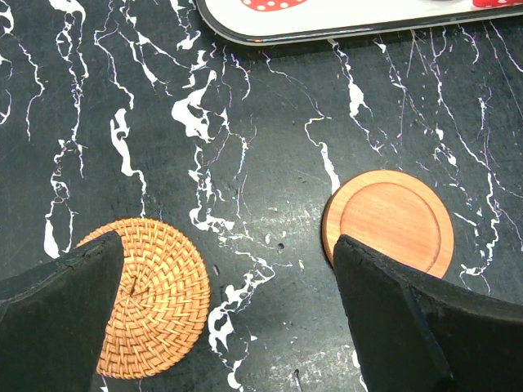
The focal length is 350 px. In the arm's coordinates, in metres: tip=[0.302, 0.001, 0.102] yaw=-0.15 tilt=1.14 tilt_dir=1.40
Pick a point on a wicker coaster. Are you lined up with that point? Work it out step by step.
Wicker coaster: at (156, 324)
Going straight down, the gripper lands at: (222, 260)
Offset right in the picture ~ -0.040 m
Offset up in the picture ~ -0.040 m
Picture right, in the arm's axes = (cos(yaw), sin(yaw)) = (cos(-0.15), sin(-0.15)) = (0.989, -0.149)
Picture up, in the arm's axes = (-sin(yaw), cos(yaw)) = (0.149, 0.989)
Move = offset right * picture right + offset up * picture up = -0.040 * (0.989, -0.149) + (-0.040) * (0.149, 0.989) = (-0.046, -0.034) m
Target = tip + move = (0.302, 0.001) + (-0.046, -0.034) = (0.256, -0.033) m
Distance to move = sqrt((-0.046)**2 + (-0.034)**2) = 0.057 m
Lined up (within 0.02 m)? 0.057 >= 0.02, so no
